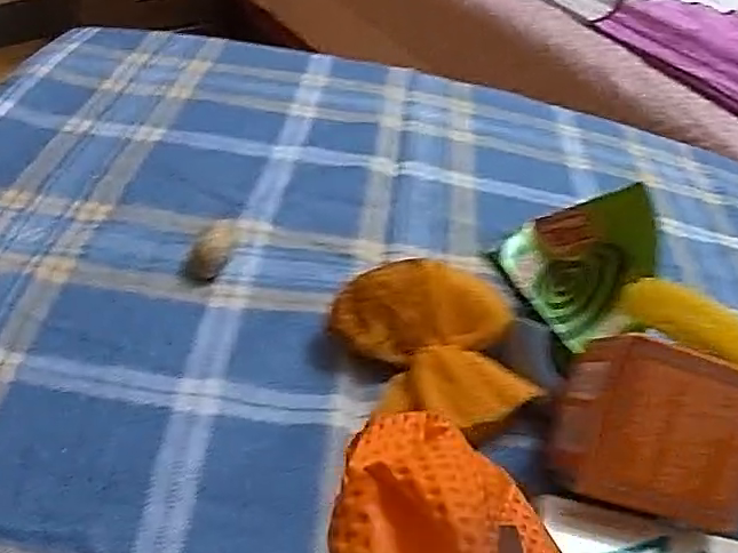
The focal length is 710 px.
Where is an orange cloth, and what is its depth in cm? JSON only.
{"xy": [425, 315], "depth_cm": 22.5}
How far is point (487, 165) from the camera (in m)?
0.35
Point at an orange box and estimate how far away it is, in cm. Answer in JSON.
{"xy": [659, 429], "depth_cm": 17.9}
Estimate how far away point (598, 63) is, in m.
0.89
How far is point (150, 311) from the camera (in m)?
0.23
